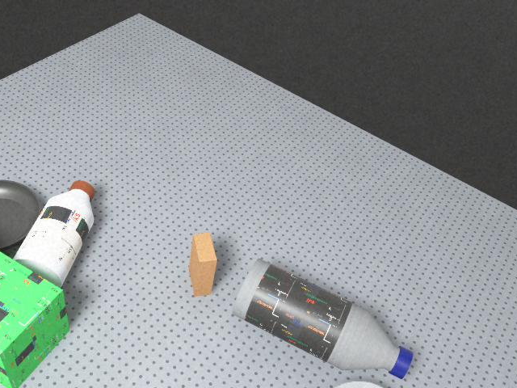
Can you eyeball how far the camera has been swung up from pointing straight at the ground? 45 degrees
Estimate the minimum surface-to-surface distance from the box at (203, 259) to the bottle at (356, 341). 1.4 inches
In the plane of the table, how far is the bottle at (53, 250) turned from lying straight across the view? 81 degrees
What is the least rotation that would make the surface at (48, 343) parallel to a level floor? 90 degrees
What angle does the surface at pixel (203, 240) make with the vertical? 90 degrees
